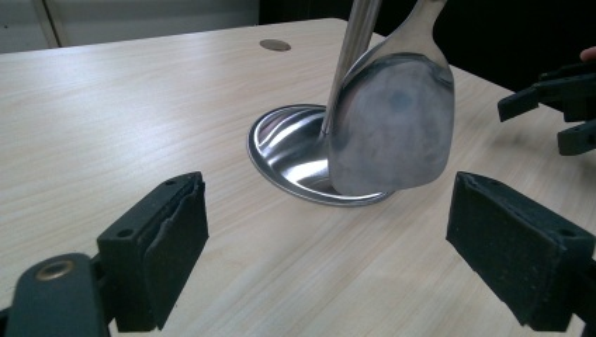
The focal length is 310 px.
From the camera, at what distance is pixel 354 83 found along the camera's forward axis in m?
0.176

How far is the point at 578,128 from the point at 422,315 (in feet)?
0.697

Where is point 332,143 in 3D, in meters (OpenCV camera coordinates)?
(0.021, -0.015, 0.188)

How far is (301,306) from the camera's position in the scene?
0.573ft

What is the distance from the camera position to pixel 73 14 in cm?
107.7

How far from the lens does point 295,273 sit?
0.190 meters

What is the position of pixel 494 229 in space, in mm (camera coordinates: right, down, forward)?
(50, 16, 77)

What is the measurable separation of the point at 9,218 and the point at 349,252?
0.708 ft

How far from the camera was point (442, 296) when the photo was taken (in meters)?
0.192

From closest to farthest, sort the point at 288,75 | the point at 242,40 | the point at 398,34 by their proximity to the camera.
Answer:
1. the point at 398,34
2. the point at 288,75
3. the point at 242,40

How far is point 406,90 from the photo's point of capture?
0.590ft

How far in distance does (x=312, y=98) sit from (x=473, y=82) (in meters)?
0.298

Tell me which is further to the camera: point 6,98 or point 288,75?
point 288,75

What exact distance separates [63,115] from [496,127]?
47.0cm

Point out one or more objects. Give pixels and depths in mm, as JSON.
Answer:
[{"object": "spatula", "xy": [390, 127], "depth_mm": 188}]

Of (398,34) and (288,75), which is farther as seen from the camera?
(288,75)

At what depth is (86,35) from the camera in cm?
113.8

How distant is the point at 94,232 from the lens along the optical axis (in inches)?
7.44
